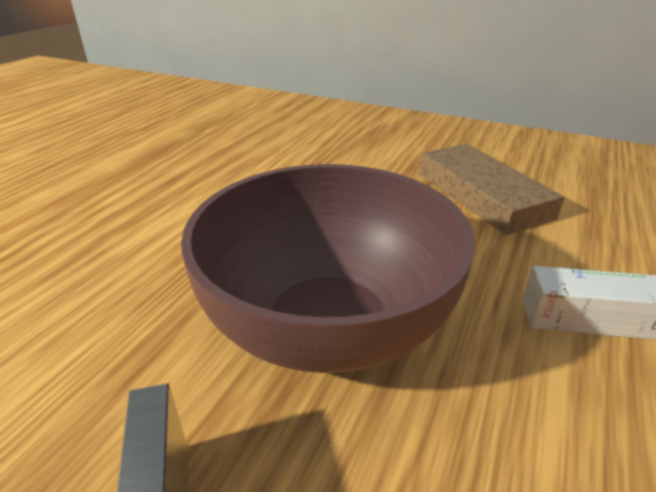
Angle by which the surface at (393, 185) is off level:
89 degrees
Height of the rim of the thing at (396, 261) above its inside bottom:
6.3 cm
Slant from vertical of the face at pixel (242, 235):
24 degrees
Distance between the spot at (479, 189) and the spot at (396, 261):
12.5 cm
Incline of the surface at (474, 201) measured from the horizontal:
90 degrees
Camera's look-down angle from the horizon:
35 degrees
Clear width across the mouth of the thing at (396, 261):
14.3 cm
